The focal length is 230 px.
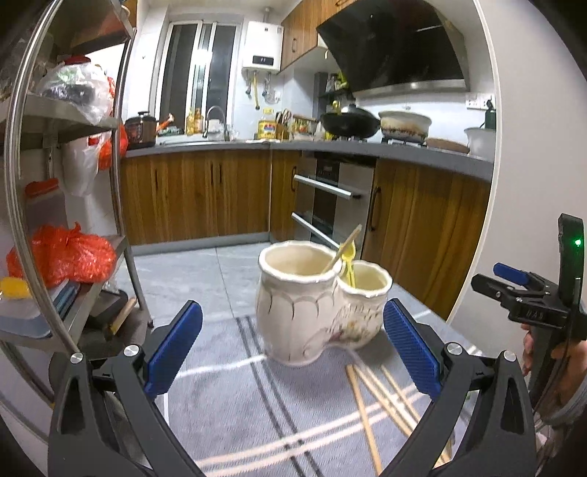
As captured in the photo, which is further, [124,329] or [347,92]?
[347,92]

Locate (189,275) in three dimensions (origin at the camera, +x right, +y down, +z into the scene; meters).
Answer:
(-0.641, 0.219, 1.312)

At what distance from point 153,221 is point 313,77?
184.4 centimetres

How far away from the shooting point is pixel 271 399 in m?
0.202

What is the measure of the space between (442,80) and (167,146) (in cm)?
167.3

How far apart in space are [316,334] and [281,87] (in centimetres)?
227.9

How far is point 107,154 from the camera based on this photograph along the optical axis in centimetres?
89.9

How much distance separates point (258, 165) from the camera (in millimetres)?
1573

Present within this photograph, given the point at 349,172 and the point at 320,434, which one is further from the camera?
the point at 349,172

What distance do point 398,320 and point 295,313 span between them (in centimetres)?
12.7

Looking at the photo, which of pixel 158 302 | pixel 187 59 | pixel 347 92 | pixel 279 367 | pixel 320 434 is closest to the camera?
pixel 320 434

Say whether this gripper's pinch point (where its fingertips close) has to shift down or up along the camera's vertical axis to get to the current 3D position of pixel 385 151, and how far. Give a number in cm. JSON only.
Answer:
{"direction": "up", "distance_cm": 29.7}

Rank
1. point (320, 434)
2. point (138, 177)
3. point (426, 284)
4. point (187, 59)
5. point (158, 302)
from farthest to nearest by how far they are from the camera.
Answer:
point (187, 59) > point (138, 177) > point (158, 302) > point (426, 284) > point (320, 434)

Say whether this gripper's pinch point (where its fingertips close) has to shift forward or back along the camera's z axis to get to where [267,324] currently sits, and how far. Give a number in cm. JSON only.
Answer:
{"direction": "forward", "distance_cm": 9.1}

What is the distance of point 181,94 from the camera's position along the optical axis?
1.646m

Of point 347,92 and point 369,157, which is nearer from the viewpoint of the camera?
point 369,157

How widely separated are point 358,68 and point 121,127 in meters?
1.527

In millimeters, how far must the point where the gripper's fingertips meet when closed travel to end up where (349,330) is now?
155

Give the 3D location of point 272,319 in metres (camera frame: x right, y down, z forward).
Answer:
(-0.018, 0.077, 0.215)

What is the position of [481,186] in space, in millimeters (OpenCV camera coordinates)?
(417, -119, 352)

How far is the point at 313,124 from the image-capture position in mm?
1758

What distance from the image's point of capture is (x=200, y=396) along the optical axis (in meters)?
0.190

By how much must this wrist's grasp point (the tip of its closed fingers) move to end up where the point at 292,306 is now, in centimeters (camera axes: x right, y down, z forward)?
(0.2, 2.6, 7.4)

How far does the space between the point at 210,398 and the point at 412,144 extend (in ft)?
3.350

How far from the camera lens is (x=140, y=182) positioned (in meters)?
1.268

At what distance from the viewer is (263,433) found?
16.0 cm

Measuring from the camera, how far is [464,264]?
0.418m
